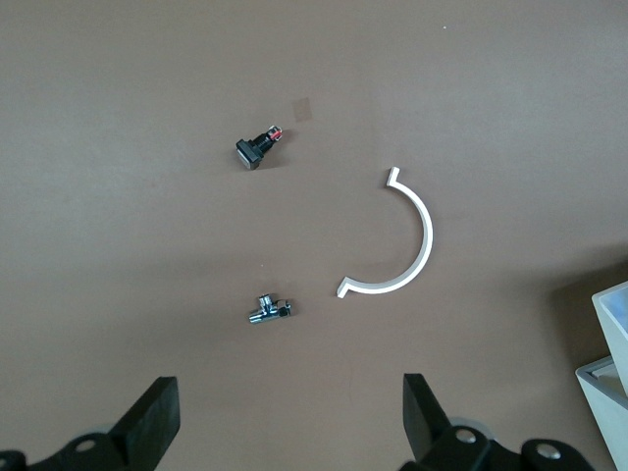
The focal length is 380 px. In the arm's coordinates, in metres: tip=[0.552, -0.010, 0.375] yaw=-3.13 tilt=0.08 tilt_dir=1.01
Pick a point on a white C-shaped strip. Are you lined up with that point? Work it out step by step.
White C-shaped strip: at (349, 285)
Where the gripper would land: (321, 242)
Offset right in the image: about 0.039 m
Offset up in the image: about -0.058 m
Image right, in the arm's axes = (cos(yaw), sin(yaw)) = (cos(-3.13), sin(-3.13)) = (-1.000, -0.012)
Image up, in the arm's axes = (-sin(yaw), cos(yaw)) = (0.012, -1.000)
Move = offset right * image right + offset up * image up = 0.039 * (-1.000, -0.012) + (-0.058) * (0.012, -1.000) = (-0.040, 0.058) m
Goal = tip + move = (0.552, -0.010) + (-0.040, 0.058) = (0.512, 0.048) m
Length of the move = sqrt((-0.040)^2 + 0.058^2) = 0.070 m
Lined up (within 0.02 m)? 0.070 >= 0.02, so no
